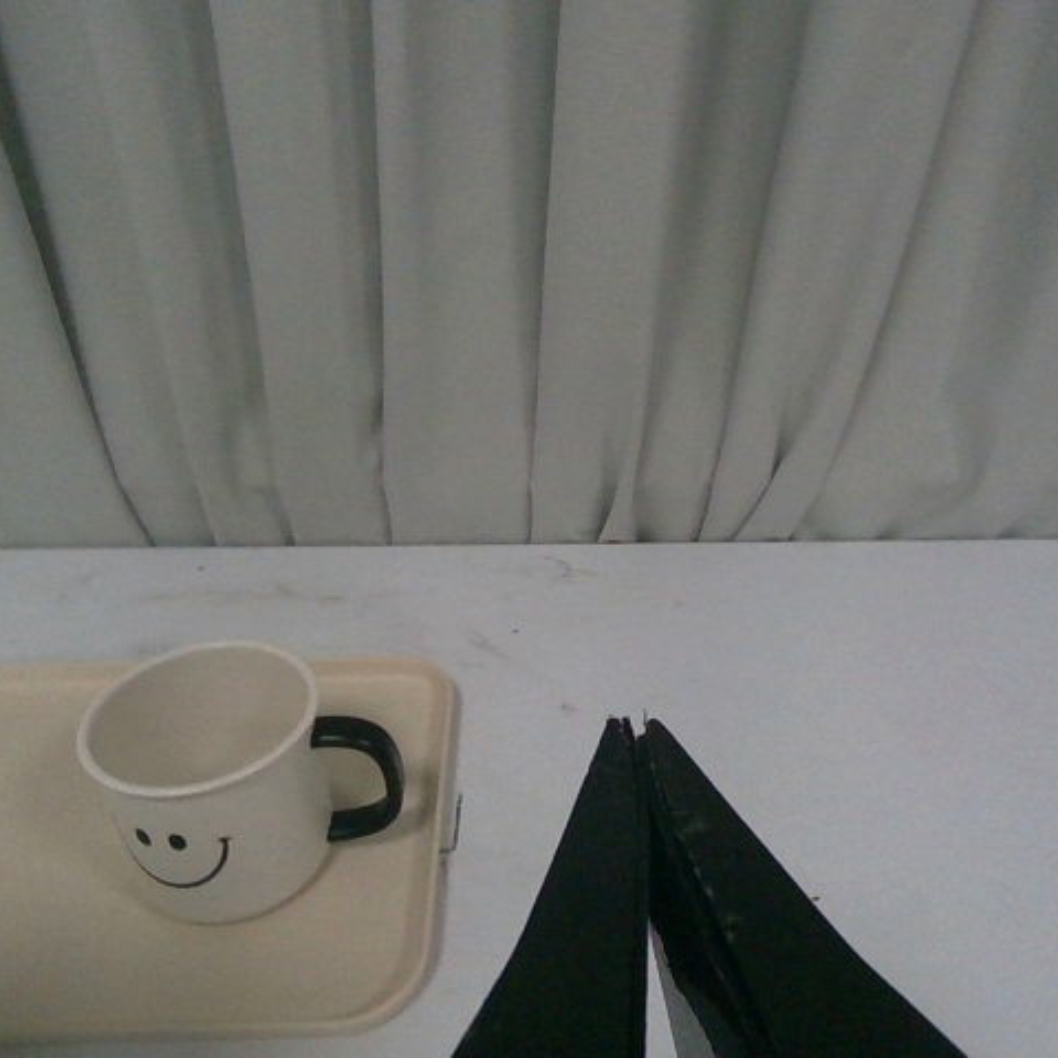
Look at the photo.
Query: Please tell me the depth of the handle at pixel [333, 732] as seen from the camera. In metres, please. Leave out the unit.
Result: 0.359
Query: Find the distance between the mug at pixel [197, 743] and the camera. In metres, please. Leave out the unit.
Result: 0.411
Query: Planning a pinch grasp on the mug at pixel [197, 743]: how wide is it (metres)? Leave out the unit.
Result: 0.097
